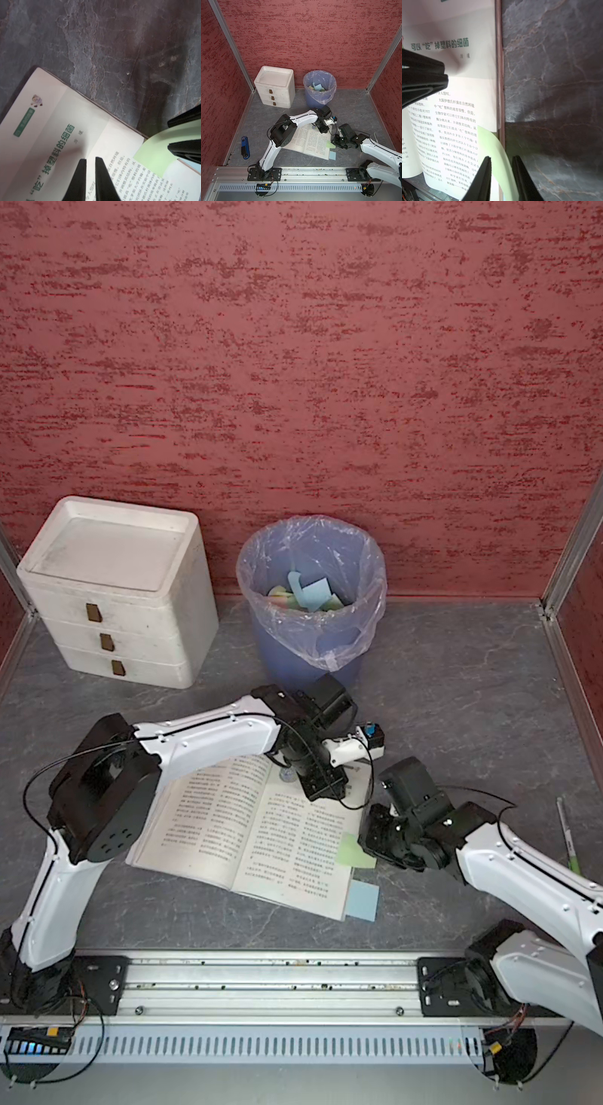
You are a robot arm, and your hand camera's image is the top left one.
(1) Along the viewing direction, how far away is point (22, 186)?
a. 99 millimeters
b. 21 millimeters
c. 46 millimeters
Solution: a
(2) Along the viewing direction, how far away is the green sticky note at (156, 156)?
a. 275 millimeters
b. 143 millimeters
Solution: b
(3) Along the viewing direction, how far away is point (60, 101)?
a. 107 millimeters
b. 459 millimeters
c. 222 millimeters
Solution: a
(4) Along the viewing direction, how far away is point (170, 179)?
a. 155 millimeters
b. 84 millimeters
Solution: a
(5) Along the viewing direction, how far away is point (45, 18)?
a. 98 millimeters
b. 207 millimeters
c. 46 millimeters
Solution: a
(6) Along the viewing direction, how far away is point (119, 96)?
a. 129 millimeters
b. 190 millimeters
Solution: a
